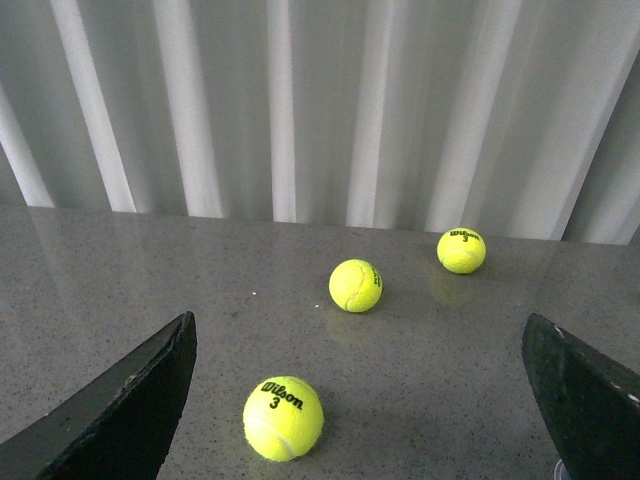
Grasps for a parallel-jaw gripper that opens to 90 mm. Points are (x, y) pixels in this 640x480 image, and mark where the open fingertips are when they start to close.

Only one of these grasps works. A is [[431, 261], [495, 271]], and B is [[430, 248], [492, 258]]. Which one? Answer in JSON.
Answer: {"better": "B", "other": "slips"}

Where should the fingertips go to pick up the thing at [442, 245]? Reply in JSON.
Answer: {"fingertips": [[431, 249], [491, 258]]}

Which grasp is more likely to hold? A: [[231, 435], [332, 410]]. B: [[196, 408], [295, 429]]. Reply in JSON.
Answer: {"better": "A", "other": "finger_hits_object"}

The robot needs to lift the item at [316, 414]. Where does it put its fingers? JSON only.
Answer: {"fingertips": [[231, 423], [335, 421]]}

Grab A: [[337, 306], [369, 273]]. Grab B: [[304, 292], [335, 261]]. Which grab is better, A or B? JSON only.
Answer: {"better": "A", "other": "misses"}

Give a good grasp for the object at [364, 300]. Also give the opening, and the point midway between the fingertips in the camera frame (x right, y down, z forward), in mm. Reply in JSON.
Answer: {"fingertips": [[326, 278], [384, 298]], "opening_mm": 78, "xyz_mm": [43, 52, 495]}

